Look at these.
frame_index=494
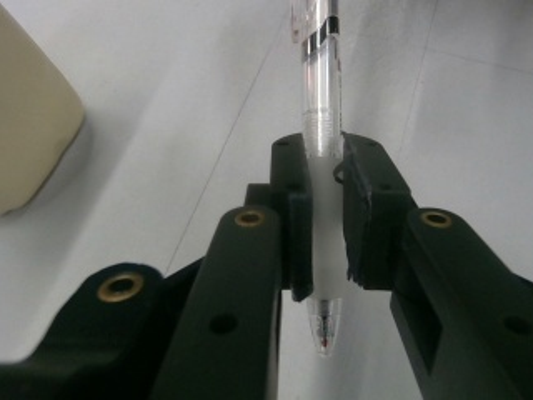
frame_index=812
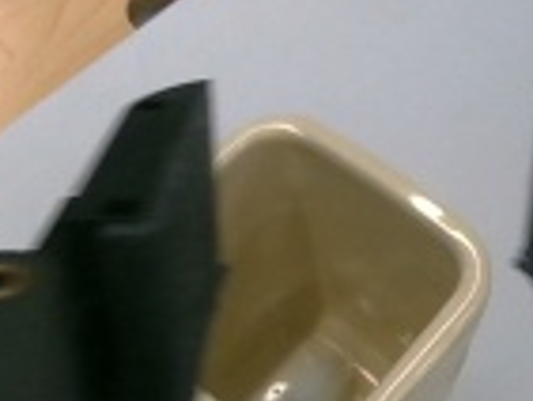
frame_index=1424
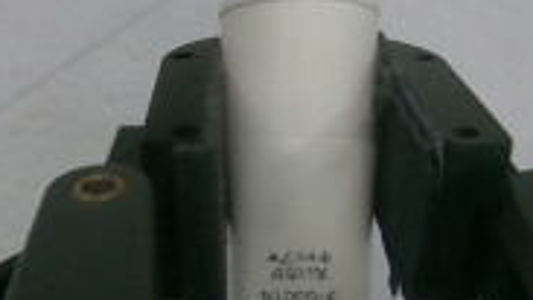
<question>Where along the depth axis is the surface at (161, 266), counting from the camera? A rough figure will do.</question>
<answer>0.09 metres</answer>
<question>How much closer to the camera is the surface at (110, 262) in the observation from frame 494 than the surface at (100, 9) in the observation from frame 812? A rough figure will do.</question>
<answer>0.25 metres</answer>
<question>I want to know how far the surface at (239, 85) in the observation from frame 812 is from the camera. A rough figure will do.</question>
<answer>0.37 metres</answer>
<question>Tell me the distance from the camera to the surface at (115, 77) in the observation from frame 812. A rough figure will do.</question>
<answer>0.38 metres</answer>
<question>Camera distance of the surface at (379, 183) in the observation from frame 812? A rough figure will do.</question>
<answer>0.21 metres</answer>
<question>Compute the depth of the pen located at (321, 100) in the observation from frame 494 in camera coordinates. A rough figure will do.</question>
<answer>0.10 metres</answer>
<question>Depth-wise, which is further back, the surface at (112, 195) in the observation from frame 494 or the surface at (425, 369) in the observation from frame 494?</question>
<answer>The surface at (112, 195) in the observation from frame 494</answer>
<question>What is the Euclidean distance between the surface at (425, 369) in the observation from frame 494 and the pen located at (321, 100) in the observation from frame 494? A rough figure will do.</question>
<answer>0.07 metres</answer>
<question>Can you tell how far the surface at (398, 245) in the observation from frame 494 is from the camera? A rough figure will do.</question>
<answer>0.08 metres</answer>
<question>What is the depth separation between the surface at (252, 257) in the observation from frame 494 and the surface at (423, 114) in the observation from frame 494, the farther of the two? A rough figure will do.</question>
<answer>0.13 metres</answer>
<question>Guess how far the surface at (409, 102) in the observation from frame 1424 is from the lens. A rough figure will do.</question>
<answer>0.09 metres</answer>
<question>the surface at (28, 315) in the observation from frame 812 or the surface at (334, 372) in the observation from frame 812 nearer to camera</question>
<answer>The surface at (28, 315) in the observation from frame 812</answer>
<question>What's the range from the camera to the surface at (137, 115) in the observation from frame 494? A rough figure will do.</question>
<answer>0.21 metres</answer>
